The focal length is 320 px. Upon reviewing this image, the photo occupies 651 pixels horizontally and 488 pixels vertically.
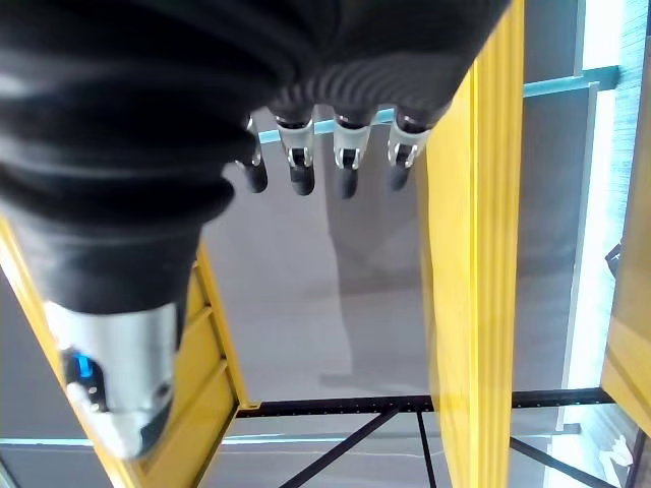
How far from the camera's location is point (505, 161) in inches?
10.17

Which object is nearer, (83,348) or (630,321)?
(83,348)

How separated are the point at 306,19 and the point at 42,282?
7.4 cm

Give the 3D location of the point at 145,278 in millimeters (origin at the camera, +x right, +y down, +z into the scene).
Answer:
(-33, 4, 64)

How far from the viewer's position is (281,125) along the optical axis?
14.3 cm

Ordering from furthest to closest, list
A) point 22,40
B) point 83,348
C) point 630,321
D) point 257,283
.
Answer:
point 257,283
point 630,321
point 83,348
point 22,40

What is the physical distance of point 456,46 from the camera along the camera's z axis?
0.076 metres

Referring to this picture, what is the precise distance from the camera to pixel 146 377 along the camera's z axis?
74 mm

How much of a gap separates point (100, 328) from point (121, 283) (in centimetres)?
1.2

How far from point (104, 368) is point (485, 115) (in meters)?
0.289

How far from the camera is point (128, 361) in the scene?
0.230 feet

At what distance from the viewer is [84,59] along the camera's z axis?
0.153 feet

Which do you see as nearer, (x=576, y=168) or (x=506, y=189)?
(x=506, y=189)

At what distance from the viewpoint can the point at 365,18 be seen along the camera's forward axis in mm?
67

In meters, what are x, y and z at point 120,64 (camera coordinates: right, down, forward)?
(-0.029, -0.030, 0.049)

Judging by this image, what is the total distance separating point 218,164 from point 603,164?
0.997m

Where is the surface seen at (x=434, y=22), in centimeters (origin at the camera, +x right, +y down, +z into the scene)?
(2.7, -5.1, 6.9)

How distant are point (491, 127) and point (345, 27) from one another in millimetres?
236

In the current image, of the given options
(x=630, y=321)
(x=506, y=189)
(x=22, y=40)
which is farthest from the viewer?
(x=630, y=321)

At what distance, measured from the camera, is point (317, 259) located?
96.7 centimetres

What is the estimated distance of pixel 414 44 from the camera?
74 mm

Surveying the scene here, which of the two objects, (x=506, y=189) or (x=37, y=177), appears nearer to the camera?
(x=37, y=177)
